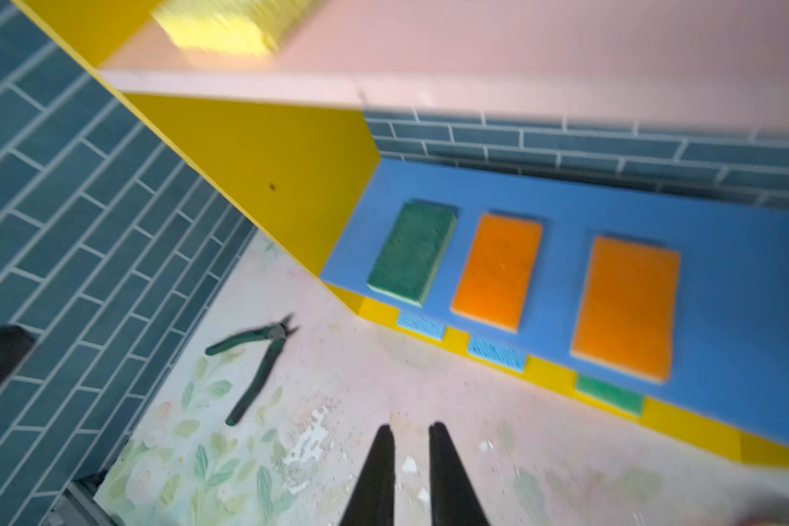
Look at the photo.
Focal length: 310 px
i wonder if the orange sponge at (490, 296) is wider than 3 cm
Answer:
Yes
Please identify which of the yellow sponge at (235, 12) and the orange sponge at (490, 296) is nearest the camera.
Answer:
yellow sponge
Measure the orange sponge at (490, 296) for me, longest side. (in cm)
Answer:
11.7
